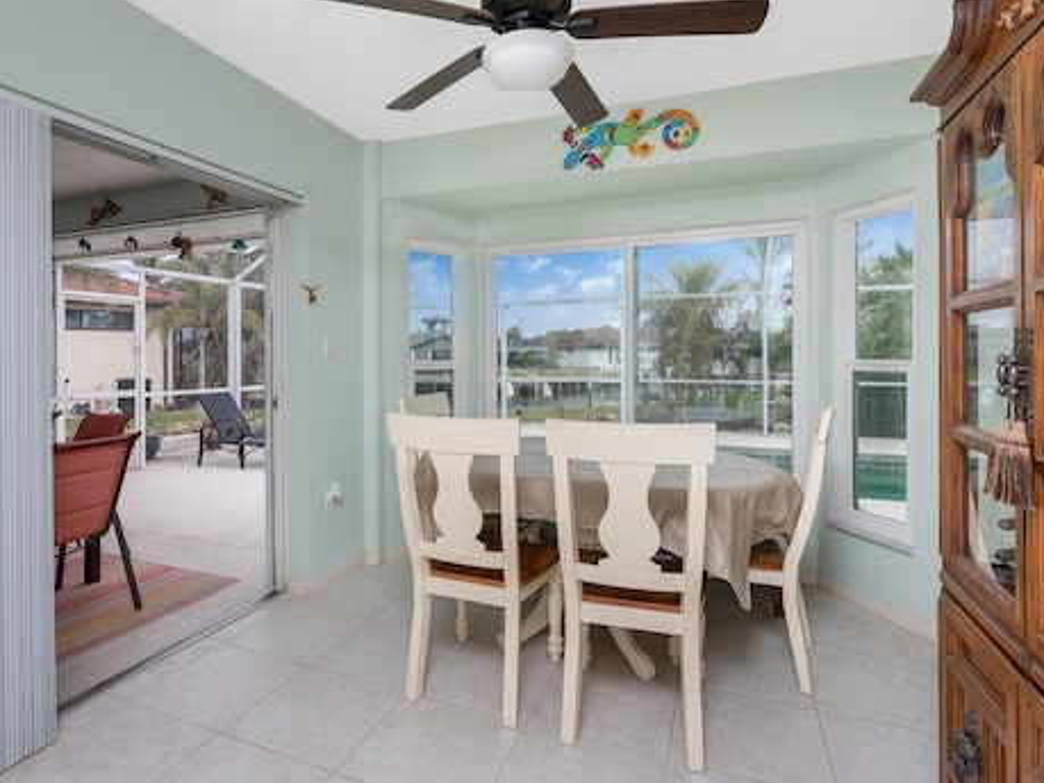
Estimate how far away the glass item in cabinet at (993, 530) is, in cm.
126.9
